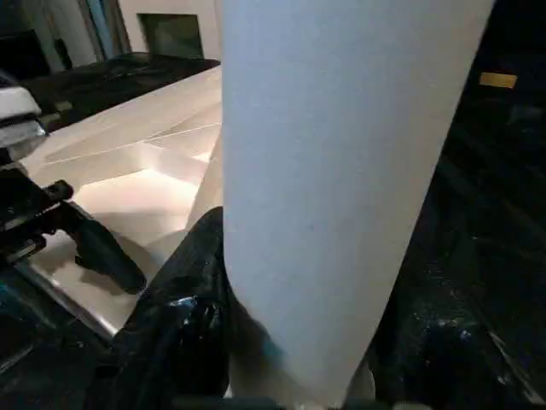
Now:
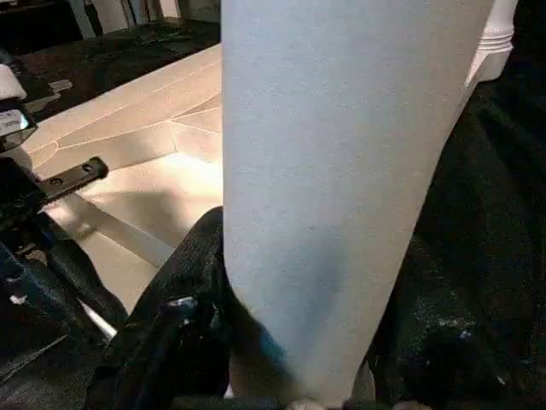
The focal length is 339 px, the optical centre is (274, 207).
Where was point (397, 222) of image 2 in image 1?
on the gripper
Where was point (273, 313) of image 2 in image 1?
moved
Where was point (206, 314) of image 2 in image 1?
on the gripper
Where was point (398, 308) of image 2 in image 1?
on the gripper
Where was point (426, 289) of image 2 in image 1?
on the gripper
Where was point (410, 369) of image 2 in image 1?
on the gripper
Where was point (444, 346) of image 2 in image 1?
on the gripper
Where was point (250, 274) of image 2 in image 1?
on the gripper
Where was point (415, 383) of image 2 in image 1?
on the gripper
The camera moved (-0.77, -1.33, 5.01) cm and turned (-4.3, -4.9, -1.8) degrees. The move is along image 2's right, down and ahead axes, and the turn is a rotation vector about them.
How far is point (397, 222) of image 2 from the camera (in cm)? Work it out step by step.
Same point in image 1: it moves with the camera, so can't triangulate
Depth by eye: about 6.2 cm
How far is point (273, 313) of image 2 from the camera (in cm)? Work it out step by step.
Same point in image 1: it moved, so can't triangulate
Depth by eye: about 7.2 cm
